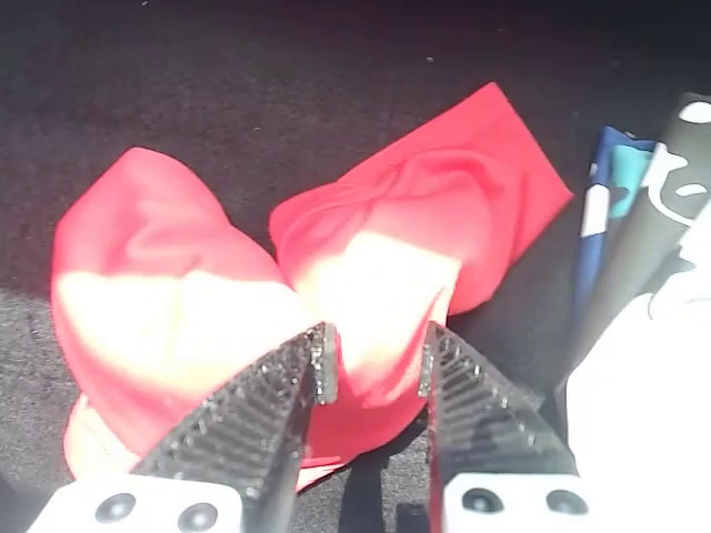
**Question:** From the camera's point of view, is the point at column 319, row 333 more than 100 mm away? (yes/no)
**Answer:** Yes.

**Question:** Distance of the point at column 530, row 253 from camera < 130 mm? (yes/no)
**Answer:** No.

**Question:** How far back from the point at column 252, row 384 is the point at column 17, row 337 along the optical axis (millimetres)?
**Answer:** Roughly 149 mm.

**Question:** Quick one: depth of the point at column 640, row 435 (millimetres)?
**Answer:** Roughly 164 mm.

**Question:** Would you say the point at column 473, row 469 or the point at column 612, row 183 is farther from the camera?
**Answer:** The point at column 612, row 183.

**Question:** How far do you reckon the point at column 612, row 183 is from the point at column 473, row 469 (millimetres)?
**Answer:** Roughly 182 mm.

